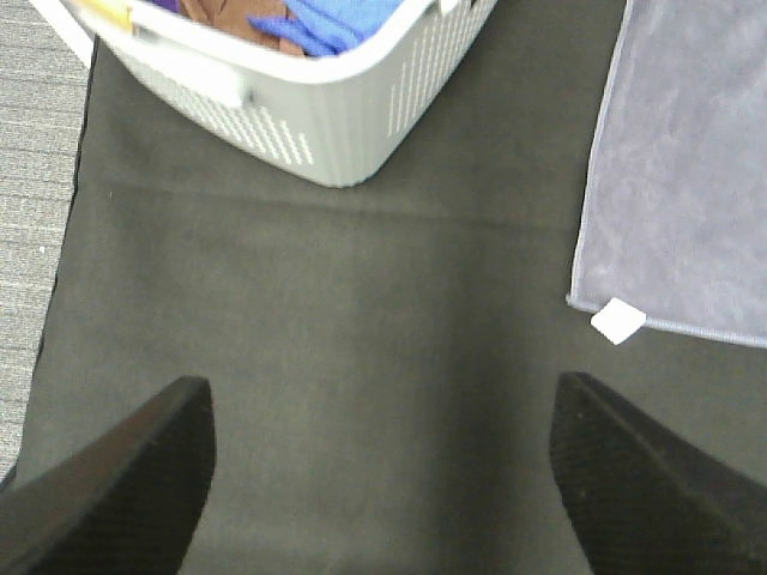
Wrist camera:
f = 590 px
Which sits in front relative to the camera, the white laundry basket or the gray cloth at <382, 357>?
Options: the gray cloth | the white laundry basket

the white laundry basket

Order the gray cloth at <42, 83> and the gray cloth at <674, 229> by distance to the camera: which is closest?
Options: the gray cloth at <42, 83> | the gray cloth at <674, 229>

the gray cloth at <674, 229>

